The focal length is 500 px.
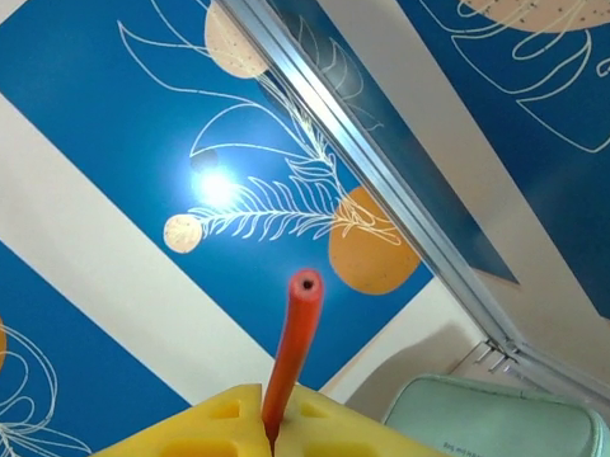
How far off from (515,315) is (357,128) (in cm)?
35.1

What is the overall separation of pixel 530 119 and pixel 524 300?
0.343 meters

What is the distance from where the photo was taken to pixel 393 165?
2.151 ft

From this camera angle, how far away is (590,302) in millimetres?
524

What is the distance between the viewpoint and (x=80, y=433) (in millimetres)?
626

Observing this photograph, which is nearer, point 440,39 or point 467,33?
point 467,33

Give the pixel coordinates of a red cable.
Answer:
[294,331]

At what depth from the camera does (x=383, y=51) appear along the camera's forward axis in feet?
1.534

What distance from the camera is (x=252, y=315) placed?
2.212 feet

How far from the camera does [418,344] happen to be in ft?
2.531

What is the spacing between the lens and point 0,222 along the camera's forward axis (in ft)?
1.815

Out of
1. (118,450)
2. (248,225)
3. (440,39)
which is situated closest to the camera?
(118,450)

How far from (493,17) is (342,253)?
41.2 centimetres

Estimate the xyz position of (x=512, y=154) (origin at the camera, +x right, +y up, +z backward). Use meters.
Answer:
(0.174, 0.062, -0.434)

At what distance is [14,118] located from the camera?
54.0cm

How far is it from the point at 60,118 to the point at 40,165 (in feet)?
0.195

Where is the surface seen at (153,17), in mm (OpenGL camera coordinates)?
(-177, 246, -569)

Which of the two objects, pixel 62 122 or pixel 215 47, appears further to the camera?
pixel 215 47
